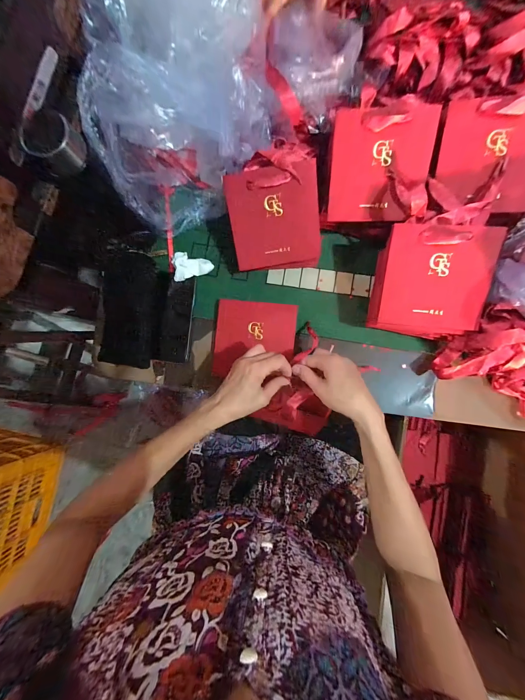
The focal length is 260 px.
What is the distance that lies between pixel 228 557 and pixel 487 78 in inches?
29.22

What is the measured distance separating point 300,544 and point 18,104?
610 mm

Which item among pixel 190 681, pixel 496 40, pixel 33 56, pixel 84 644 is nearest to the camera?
pixel 190 681

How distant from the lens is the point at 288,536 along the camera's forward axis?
317 mm

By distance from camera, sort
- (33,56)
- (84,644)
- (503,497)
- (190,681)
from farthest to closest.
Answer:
(503,497), (33,56), (84,644), (190,681)

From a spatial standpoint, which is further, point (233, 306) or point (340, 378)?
point (233, 306)

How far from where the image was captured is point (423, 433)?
2.368 ft

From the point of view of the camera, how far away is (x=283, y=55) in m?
0.411

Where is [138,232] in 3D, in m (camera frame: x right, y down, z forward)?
(-0.215, -0.204, 0.449)

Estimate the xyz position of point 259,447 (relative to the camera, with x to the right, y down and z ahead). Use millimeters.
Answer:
(-6, 197, 519)

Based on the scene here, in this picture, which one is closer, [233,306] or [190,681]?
[190,681]

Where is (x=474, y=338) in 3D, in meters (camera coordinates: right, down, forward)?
(0.314, -0.017, 0.382)

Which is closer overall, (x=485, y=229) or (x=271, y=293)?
(x=485, y=229)

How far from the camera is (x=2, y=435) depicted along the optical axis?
85.5 cm

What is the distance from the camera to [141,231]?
0.450 metres

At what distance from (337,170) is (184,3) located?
0.898 ft

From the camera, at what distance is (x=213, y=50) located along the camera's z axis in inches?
14.07

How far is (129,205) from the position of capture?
39.0 cm

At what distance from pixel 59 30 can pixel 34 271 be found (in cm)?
29.2

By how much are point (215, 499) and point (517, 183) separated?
64.2 centimetres

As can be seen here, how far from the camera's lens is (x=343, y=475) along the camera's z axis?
1.661 ft

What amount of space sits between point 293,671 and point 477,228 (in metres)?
0.511

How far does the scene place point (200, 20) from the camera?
334mm
